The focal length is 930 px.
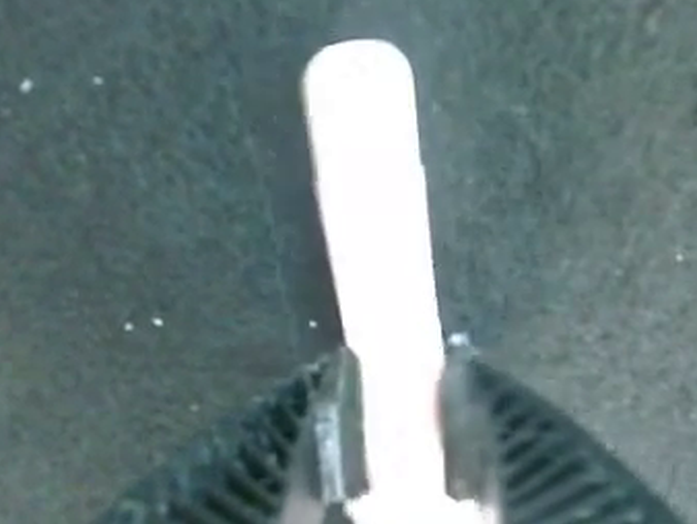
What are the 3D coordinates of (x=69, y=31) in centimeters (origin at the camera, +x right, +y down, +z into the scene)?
(-3.8, -3.2, 13.1)

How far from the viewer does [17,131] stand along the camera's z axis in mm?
136

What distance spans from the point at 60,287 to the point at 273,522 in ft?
0.202

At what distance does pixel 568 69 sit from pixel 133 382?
0.268 feet

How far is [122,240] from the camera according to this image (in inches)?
5.57

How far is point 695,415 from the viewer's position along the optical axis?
0.145 metres

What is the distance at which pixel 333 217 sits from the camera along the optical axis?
13.4 centimetres

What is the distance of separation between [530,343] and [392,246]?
28mm

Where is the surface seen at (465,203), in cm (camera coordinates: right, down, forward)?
(1.7, -0.9, 13.5)

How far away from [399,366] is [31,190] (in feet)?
0.195

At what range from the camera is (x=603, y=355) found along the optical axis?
142mm

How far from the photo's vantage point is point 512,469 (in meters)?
0.107

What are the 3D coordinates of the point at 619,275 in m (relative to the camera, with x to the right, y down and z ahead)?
(0.040, 0.002, 0.137)

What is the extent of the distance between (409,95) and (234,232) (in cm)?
3.3

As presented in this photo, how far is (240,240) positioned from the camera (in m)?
0.140

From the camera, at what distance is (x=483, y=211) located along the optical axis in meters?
0.135

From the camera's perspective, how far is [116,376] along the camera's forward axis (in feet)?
0.491

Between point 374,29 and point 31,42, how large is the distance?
47 millimetres
